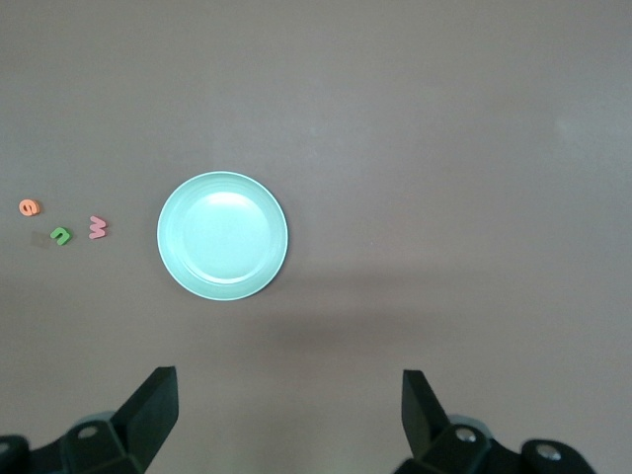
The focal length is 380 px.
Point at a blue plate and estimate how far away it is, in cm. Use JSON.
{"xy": [222, 226], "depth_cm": 60.3}
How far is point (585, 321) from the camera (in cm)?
63.3
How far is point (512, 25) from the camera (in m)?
0.58
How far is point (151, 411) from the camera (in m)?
0.13
